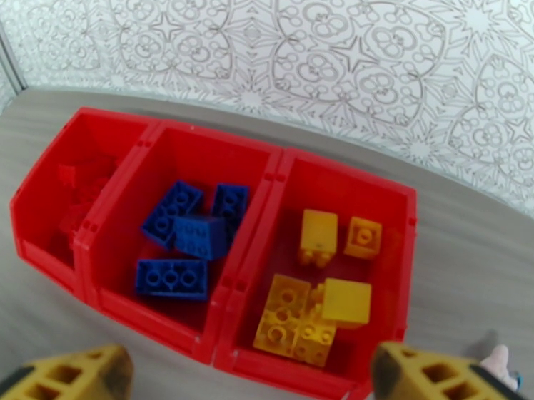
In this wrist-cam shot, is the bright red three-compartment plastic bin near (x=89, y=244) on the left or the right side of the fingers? Left
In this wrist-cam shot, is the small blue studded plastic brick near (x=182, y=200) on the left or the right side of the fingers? Left
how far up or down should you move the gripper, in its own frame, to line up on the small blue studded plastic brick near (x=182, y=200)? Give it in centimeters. Down by 3.3 cm
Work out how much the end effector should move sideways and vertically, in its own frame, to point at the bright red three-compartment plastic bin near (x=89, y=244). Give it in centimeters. Left by 12.6 cm and down by 2.5 cm
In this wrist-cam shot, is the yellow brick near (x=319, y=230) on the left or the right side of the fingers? Right
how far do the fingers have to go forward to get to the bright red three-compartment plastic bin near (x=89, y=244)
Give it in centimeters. Approx. 11.1 cm
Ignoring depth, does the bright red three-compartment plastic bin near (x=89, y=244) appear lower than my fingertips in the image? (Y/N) N
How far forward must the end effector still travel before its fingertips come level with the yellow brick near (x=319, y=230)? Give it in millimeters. Approx. 164 mm
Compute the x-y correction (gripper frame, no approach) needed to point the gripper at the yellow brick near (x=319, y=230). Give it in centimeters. Right by 5.4 cm and down by 4.3 cm
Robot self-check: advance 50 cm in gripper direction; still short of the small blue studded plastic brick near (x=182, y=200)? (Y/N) N
